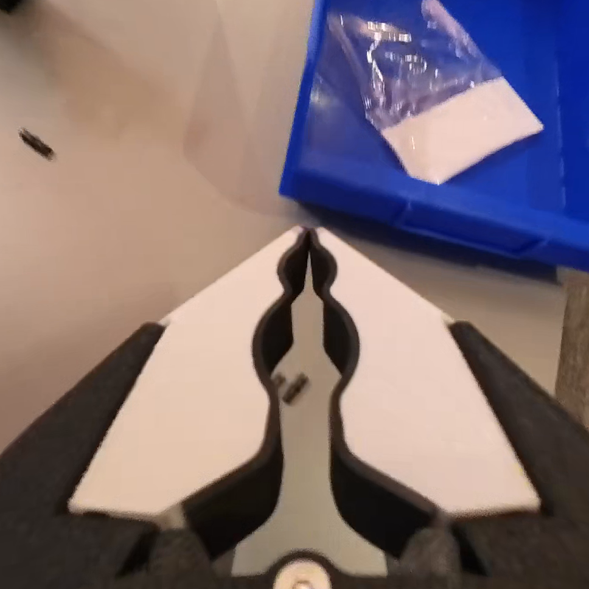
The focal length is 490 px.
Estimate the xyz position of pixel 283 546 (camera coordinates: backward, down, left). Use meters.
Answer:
(-0.227, 0.114, 0.003)

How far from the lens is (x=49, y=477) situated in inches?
2.77

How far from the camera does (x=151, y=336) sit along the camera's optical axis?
95mm

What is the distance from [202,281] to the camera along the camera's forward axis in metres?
0.256

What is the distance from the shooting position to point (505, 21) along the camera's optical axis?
1.211 ft

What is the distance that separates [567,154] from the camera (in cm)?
33.2

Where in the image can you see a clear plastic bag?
(433,89)

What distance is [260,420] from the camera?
77mm

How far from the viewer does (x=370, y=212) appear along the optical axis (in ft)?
0.830

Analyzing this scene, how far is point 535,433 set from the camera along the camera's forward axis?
73mm
